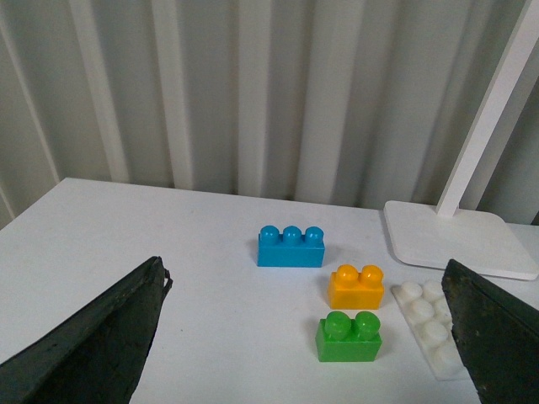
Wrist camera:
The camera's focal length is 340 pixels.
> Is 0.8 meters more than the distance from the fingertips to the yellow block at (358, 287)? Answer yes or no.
yes
